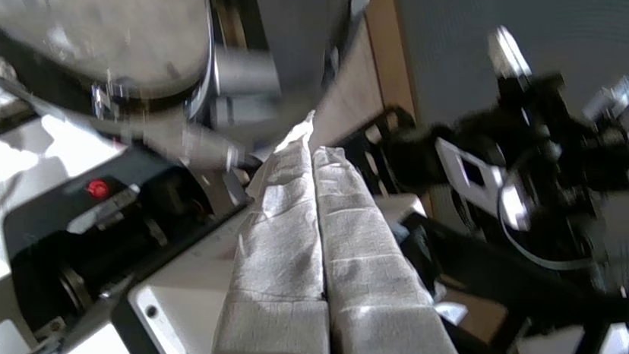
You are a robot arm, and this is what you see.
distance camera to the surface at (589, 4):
1.134 m
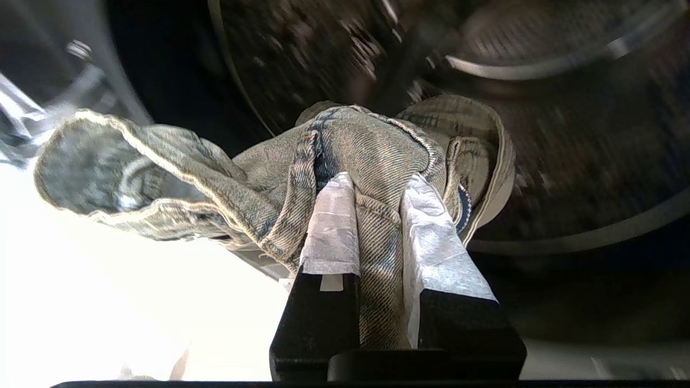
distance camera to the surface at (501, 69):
0.668 m
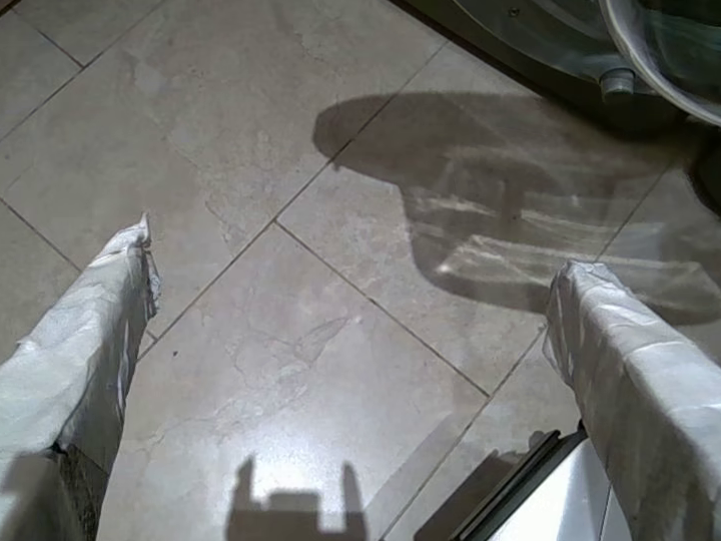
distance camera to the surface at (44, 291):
0.769 m
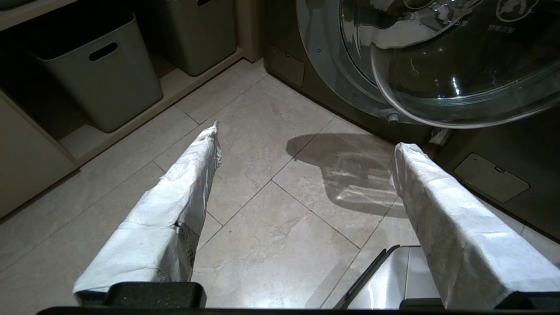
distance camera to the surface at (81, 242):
0.817 m
